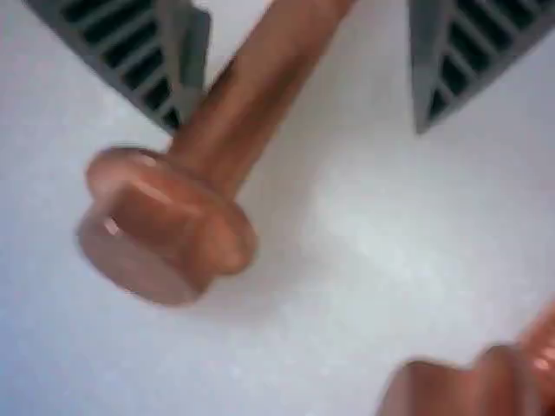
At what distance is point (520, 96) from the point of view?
12.1 centimetres

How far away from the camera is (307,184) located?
133mm

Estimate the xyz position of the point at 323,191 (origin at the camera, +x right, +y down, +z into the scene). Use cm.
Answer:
(1.6, -0.5, 13.4)

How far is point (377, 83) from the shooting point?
0.395 feet

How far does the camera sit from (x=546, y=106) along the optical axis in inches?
4.80

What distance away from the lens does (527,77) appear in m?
0.119

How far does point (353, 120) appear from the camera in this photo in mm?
125

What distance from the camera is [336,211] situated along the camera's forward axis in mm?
137

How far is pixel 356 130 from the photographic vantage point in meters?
0.126

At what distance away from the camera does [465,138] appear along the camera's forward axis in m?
0.127
